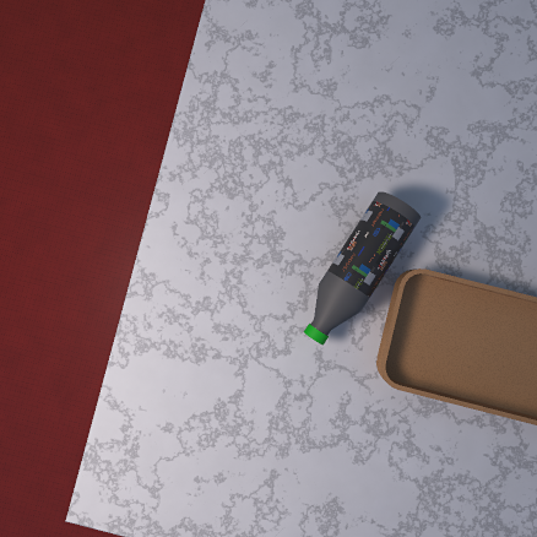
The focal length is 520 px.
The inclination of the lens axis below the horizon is 87°.
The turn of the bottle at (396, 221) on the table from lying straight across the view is 57°.
